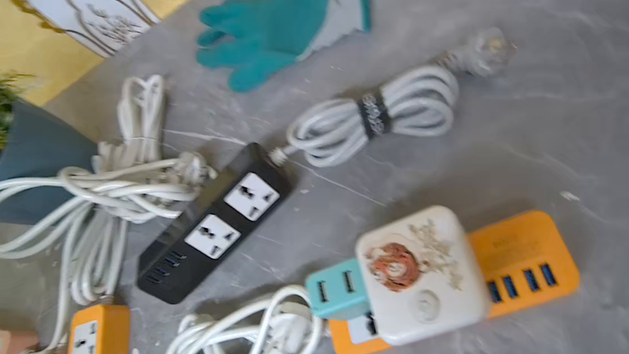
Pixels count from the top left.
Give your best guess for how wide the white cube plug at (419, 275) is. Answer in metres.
about 0.061 metres
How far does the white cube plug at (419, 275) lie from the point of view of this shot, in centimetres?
about 20.1 centimetres
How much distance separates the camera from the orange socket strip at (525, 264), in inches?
about 8.9 inches
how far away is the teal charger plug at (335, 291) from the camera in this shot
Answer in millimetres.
about 232 millimetres
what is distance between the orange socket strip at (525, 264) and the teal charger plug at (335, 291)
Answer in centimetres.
about 11.5 centimetres
